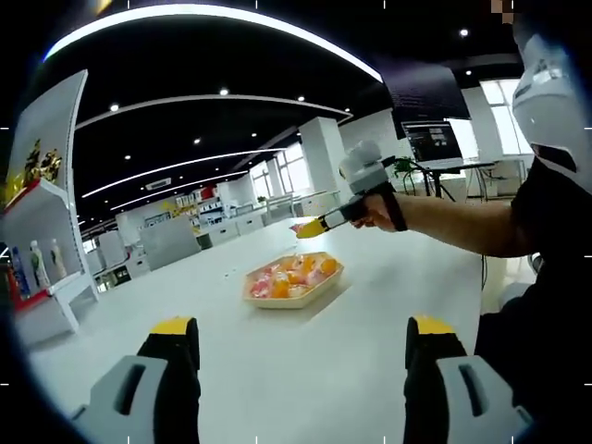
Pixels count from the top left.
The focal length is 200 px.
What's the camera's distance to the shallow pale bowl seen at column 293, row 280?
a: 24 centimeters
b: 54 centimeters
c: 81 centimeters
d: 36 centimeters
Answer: d
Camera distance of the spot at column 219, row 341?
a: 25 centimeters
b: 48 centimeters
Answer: a
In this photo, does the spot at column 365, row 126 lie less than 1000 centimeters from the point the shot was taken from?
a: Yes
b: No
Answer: a
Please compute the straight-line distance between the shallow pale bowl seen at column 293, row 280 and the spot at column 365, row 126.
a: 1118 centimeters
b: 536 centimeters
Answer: b
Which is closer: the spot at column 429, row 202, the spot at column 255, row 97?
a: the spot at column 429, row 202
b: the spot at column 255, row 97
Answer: a
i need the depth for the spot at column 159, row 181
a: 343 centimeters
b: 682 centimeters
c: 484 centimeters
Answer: c
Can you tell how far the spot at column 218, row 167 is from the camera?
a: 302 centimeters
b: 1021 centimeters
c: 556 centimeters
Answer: c
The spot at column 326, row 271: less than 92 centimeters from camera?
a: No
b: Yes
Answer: b
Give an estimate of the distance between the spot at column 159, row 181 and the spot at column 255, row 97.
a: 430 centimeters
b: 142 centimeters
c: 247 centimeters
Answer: a
